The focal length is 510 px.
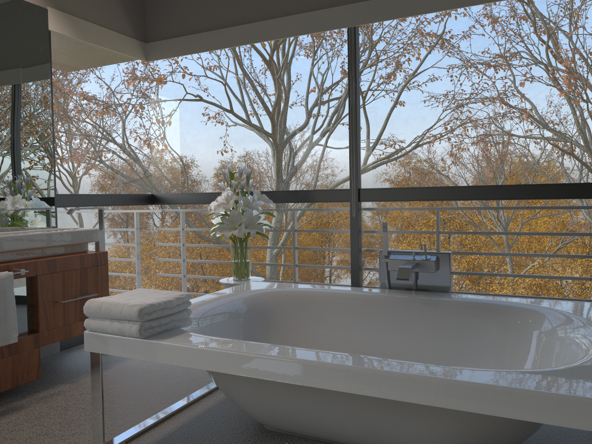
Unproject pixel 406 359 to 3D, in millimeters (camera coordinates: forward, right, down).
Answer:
(2554, 549, 710)

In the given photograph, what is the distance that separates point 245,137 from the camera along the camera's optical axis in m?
6.13

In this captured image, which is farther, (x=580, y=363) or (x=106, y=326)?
(x=106, y=326)

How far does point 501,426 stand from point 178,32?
12.0ft

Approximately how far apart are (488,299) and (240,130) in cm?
429

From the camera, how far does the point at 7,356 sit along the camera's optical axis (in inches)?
105

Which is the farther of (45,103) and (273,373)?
(45,103)

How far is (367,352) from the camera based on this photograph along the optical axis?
2.65 metres

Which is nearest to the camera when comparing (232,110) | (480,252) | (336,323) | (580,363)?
(580,363)

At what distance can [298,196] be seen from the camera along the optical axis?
12.3ft

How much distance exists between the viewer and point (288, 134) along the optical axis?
17.3 metres

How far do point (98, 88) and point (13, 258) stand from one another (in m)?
3.91

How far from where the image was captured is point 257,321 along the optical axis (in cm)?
280

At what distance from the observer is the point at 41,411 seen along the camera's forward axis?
2.51m

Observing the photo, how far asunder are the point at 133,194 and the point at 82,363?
56.4 inches

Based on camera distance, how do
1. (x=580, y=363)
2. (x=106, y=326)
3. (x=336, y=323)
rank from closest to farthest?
(x=580, y=363)
(x=106, y=326)
(x=336, y=323)

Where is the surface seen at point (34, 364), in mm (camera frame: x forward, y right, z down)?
(2805, -1428, 808)

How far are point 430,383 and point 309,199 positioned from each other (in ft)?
7.69

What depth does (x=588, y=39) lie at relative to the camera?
15.2ft

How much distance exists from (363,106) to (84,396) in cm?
1345

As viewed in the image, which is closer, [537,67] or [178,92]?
[537,67]

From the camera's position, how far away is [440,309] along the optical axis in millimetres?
2571

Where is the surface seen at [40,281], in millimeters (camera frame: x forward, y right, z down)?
(2839, -1413, 357)
